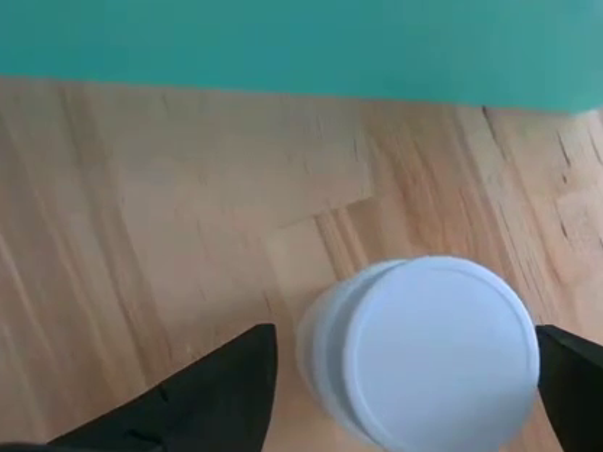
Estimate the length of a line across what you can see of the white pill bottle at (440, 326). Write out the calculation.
Physical size ≈ 3.6 cm
Opposite edges: (369, 440), (479, 265)
Apparent size = √((479 - 369)² + (440 - 265)²) = 207 px
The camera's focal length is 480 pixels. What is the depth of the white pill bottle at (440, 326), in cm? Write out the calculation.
Distance = focal length × physical size / apparent size = 480 × 3.6 / 207 = 8.3 cm
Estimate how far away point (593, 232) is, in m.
0.169
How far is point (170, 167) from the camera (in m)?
0.139
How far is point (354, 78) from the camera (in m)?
0.143
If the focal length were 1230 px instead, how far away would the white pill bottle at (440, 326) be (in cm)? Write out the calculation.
Distance = focal length × physical size / apparent size = 1230 × 3.6 / 207 = 21.4 cm
